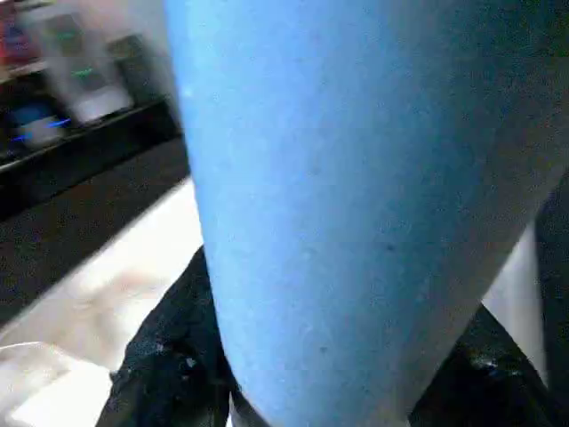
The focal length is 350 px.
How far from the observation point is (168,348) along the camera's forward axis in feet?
0.210

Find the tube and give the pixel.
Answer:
(356, 178)

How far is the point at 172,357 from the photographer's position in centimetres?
6.4

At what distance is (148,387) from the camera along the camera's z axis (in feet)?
0.194

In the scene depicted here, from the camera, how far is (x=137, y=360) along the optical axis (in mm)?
62
